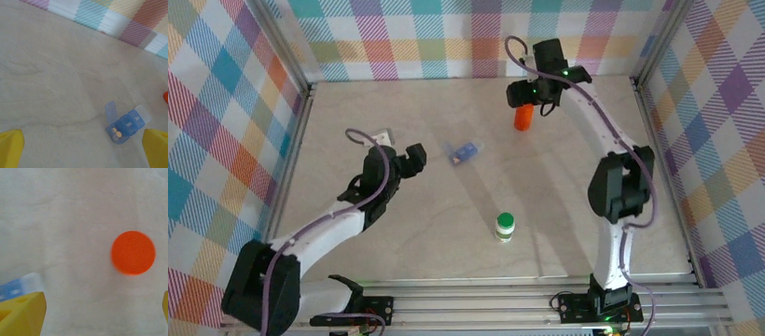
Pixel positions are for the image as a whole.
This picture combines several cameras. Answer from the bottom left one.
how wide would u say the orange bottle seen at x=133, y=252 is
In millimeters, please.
50 millimeters
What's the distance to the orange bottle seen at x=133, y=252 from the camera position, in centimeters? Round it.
18 centimeters
